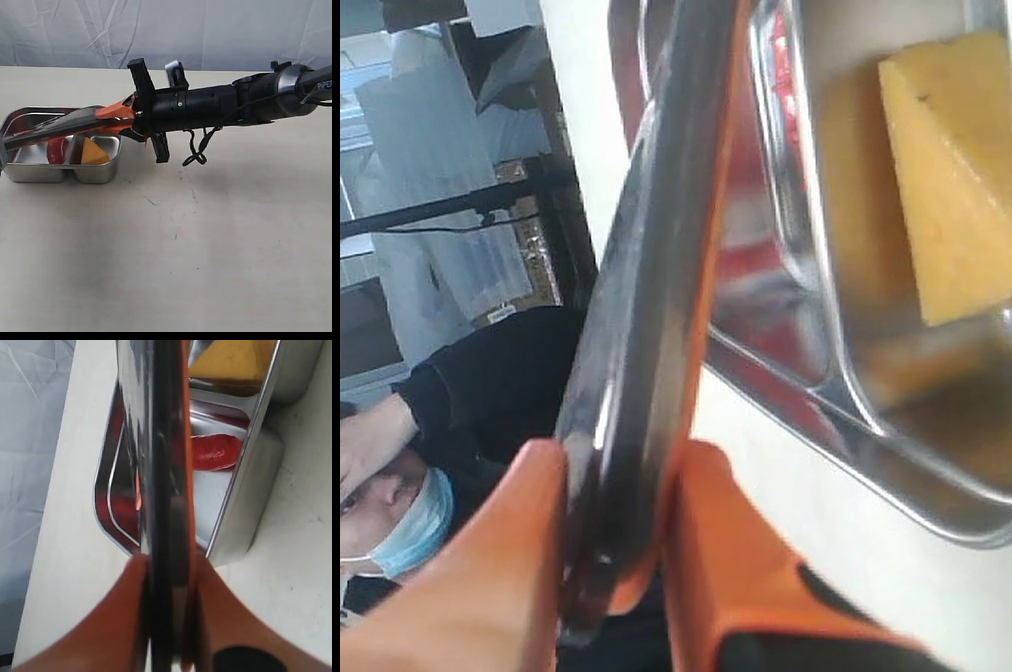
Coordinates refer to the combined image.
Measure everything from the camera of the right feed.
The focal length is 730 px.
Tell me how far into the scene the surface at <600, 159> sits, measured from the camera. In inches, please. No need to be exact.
Depth: 25in.
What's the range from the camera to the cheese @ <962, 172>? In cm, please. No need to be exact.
Maybe 16cm.
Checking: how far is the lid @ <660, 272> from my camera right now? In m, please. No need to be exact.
Estimated at 0.09m.
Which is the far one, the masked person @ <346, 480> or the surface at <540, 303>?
I'd go with the surface at <540, 303>.
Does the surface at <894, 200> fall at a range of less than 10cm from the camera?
No.
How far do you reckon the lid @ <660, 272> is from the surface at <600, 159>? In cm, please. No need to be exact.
About 57cm.
